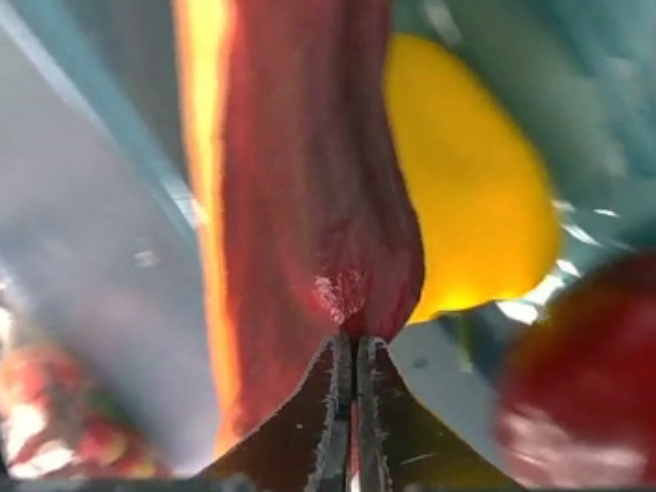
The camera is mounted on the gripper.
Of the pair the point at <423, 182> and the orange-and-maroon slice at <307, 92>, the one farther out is the point at <423, 182>.
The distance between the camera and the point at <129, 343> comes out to 22.3 inches.
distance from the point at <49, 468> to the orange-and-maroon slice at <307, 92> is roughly 23.5 inches
